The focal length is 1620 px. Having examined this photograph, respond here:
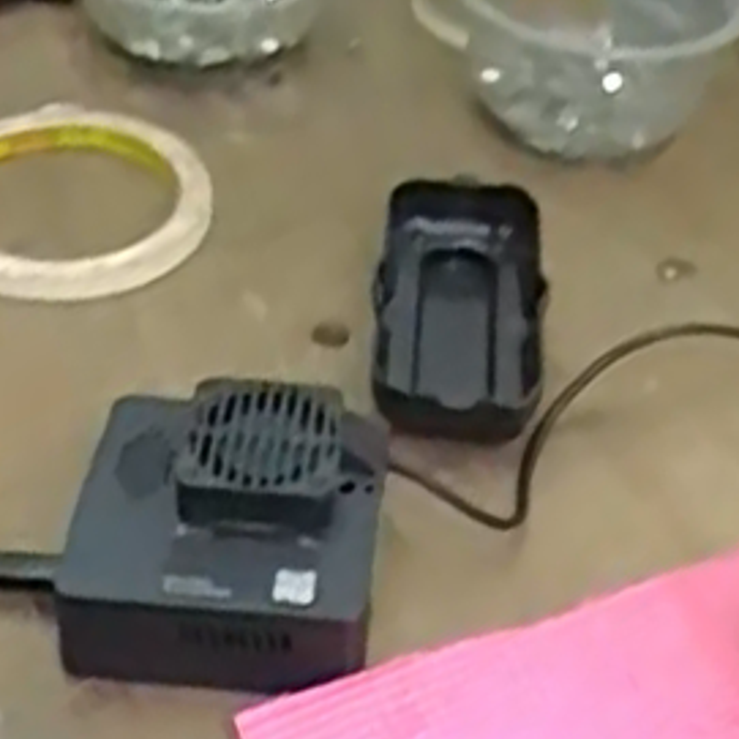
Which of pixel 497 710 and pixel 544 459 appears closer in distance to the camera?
pixel 497 710

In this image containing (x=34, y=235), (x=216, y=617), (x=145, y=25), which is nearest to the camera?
(x=216, y=617)

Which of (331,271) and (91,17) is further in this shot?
(91,17)

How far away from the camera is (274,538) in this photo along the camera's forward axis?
1.370ft

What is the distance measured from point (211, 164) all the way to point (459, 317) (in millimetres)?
106

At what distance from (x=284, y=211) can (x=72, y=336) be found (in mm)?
96

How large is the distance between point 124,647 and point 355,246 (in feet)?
0.619

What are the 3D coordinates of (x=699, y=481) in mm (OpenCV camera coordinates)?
(100, 34, 491)

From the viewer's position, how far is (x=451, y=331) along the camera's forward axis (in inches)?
21.58

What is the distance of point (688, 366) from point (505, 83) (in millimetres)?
156

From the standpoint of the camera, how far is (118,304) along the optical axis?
525mm

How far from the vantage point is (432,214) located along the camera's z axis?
0.548m

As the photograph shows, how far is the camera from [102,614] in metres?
0.410

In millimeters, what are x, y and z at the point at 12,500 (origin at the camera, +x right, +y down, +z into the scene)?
(-99, 36, 464)

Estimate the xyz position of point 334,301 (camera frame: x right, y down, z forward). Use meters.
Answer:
(-0.012, -0.023, 0.540)

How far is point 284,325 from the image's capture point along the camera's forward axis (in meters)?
0.527

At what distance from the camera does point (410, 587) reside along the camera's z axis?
0.445 meters

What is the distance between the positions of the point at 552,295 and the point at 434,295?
58mm

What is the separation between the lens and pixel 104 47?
2.060 ft

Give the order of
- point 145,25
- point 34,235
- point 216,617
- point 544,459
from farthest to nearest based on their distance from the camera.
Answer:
point 145,25 > point 34,235 > point 544,459 > point 216,617

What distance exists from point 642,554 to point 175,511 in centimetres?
13.7

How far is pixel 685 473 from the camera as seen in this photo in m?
0.492

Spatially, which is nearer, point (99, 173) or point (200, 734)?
point (200, 734)
